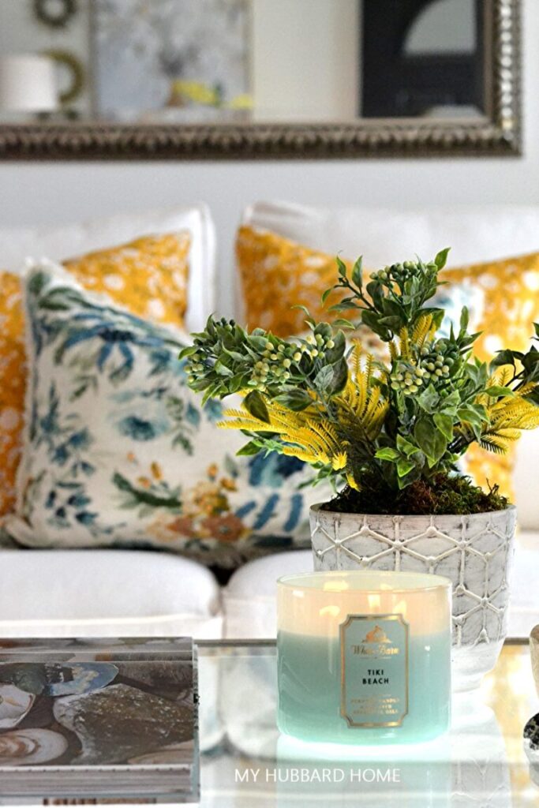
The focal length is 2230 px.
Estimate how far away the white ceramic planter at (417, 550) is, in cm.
137.3
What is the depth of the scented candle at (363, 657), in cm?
128.8
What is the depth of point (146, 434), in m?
2.084
